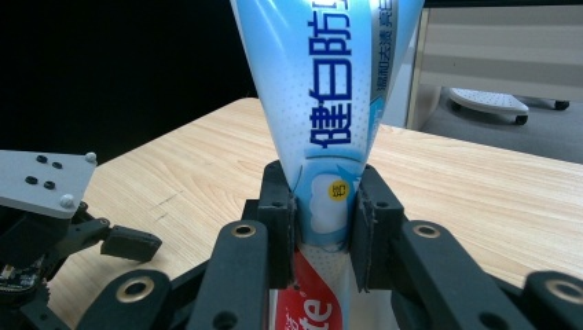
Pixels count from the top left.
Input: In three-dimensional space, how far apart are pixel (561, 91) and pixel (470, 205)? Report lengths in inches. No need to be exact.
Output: 47 inches.
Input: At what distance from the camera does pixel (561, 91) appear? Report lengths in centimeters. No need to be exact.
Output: 110 centimeters.
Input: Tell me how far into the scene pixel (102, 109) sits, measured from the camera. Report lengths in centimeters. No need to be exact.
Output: 129 centimeters.
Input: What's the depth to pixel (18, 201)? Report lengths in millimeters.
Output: 128 millimeters.
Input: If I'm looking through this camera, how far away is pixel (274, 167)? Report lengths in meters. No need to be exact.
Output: 0.10 meters.
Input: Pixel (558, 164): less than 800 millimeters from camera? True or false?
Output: True.
